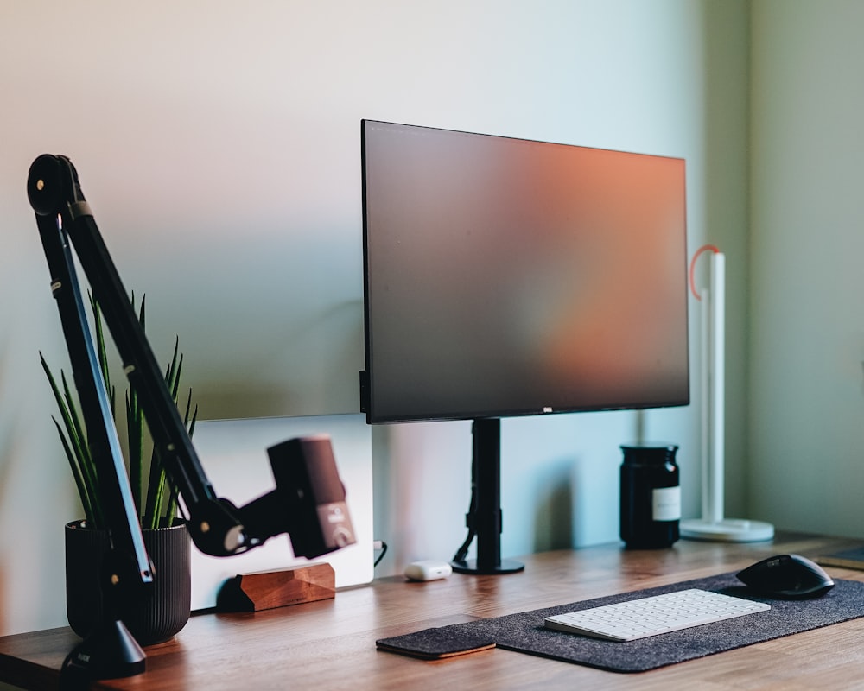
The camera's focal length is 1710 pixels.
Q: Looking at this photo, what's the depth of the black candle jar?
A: Roughly 2.37 m.
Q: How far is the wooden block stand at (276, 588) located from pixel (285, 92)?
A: Roughly 0.61 m in a straight line.
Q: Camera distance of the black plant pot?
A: 1.77 m, roughly.
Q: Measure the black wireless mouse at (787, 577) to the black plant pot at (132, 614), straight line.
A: roughly 0.76 m
